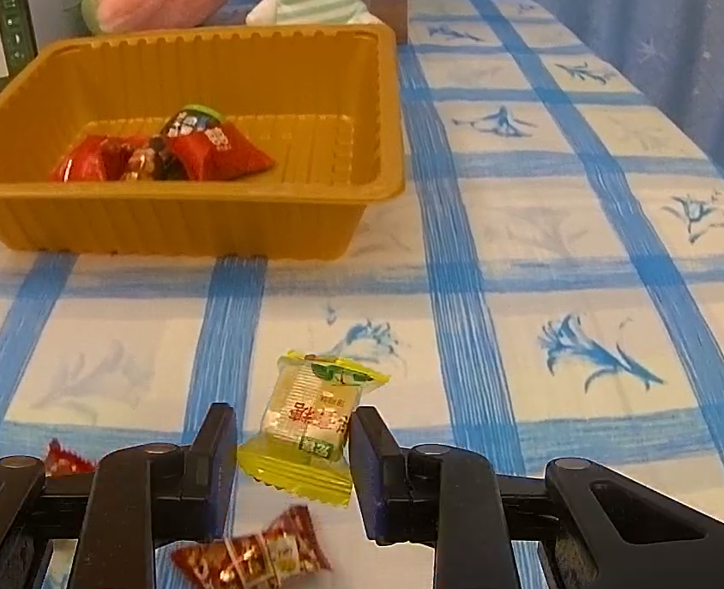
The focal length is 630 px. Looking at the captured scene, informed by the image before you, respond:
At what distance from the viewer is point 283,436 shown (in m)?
0.145

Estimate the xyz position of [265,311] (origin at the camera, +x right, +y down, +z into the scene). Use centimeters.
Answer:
(-4.9, 0.9, 32.4)

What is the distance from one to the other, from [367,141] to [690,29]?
58.8 centimetres

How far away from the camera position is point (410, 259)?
35.4 centimetres

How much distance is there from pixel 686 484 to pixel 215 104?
40.3cm

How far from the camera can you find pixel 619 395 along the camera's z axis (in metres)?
0.280

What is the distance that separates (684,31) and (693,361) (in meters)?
0.612

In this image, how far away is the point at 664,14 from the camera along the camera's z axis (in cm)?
71.0

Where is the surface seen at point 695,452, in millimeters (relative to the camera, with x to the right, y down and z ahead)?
(150, 71, 254)

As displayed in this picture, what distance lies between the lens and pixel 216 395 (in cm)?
28.3

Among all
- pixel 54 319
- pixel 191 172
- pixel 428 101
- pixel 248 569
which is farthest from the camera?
pixel 428 101

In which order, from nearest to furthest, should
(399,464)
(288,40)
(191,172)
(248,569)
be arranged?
(399,464) < (248,569) < (191,172) < (288,40)

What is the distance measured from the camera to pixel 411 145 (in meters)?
0.443

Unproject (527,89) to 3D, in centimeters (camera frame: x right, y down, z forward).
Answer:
(14.4, -17.2, 51.6)

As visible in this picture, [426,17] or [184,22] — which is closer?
[184,22]

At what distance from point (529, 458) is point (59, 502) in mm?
214

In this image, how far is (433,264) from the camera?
352 mm

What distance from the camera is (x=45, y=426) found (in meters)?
0.265

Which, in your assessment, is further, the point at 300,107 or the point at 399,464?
the point at 300,107

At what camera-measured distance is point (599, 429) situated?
0.266m

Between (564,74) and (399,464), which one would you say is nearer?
(399,464)

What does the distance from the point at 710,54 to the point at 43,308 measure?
0.802 metres

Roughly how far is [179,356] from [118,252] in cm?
9.5
